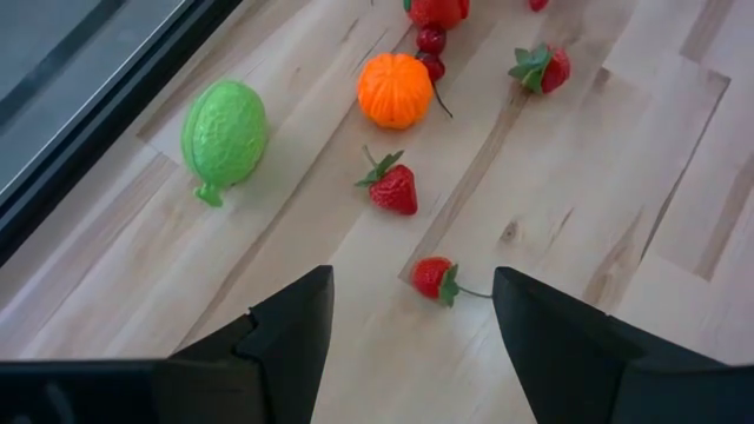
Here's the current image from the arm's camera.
(1) If a loop walks image rows from top to bottom, which of the strawberry at pixel column 432, row 277 or the light green fruit at pixel column 222, row 133 does it hit first?
Solution: the light green fruit
(2) If a level laser beam moves upward across the image from its bottom, which of the strawberry at pixel column 432, row 277 or the light green fruit at pixel column 222, row 133 does it cross first?
Solution: the strawberry
(3) To decrease the gap between the light green fruit at pixel column 222, row 133 and the strawberry at pixel column 432, row 277 by moving only the light green fruit at pixel column 222, row 133, do I sweep it left or right in the image?
Solution: right
(4) Is the light green fruit at pixel column 222, row 133 closest to the left or right edge of the photo?
Solution: left
